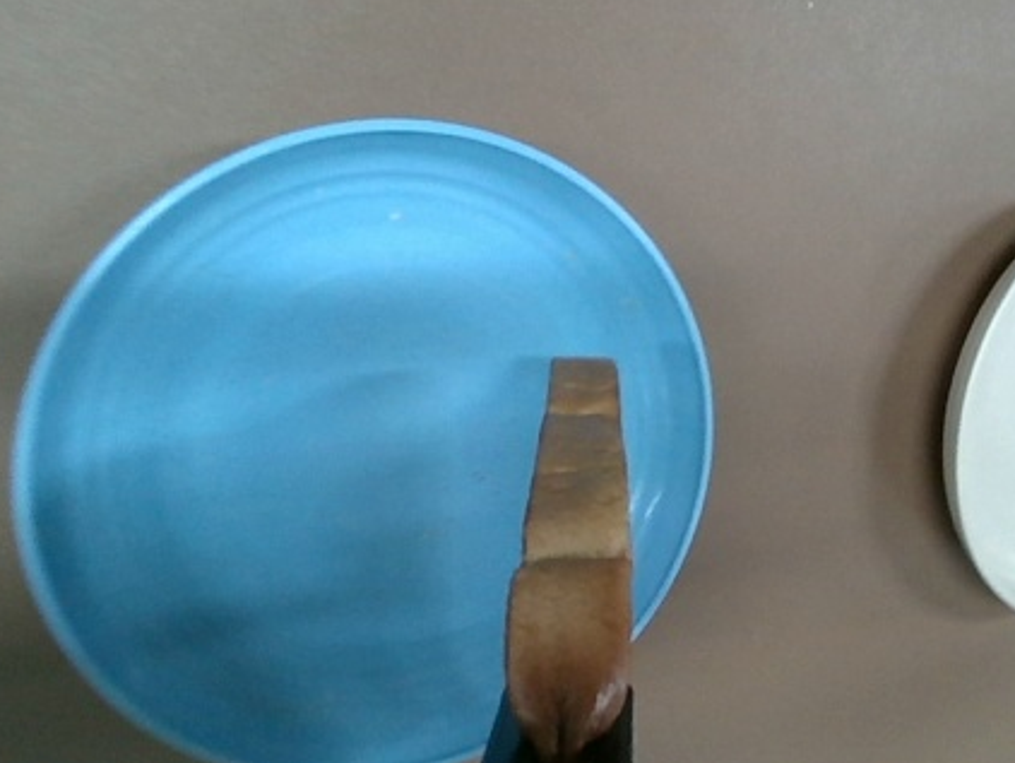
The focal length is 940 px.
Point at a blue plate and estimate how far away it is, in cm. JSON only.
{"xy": [287, 393], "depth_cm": 26.3}
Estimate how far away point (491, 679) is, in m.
0.305
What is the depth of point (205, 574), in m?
0.262
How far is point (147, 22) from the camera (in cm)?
24.0
